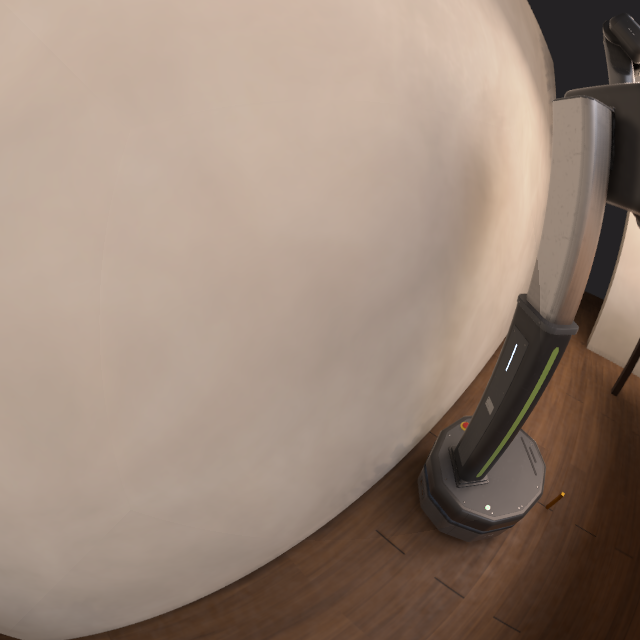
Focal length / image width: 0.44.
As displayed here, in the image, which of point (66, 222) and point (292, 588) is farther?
point (292, 588)

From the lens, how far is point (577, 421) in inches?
44.43

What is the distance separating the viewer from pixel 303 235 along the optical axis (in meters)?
0.35

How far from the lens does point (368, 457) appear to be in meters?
0.85

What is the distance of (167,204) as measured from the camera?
23.2 centimetres

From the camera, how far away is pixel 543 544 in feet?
2.09

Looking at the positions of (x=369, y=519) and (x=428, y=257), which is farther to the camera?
(x=369, y=519)

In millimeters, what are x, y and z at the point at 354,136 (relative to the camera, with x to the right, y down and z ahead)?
(49, -260, 337)

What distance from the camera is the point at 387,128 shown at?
0.37m

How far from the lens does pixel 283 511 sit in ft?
2.10

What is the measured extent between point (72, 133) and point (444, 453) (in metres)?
1.23

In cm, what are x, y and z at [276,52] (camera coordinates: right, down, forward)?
(-5.0, -30.8, 21.6)

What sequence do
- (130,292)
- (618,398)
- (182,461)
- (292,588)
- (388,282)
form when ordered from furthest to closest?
(618,398) → (292,588) → (388,282) → (182,461) → (130,292)

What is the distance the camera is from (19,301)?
15.7 cm

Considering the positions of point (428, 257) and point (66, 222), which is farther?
point (428, 257)

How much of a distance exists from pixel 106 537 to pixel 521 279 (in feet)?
7.77

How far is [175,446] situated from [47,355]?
224 mm

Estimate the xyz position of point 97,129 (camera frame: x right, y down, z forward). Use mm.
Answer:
(-200, -171, 153)

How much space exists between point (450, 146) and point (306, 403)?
624mm

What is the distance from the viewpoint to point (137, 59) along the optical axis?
139 millimetres

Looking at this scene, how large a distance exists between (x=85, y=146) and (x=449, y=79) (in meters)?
0.67

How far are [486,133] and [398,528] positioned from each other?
141.7 cm

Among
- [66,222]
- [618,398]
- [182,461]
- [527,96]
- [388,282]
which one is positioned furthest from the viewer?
[618,398]
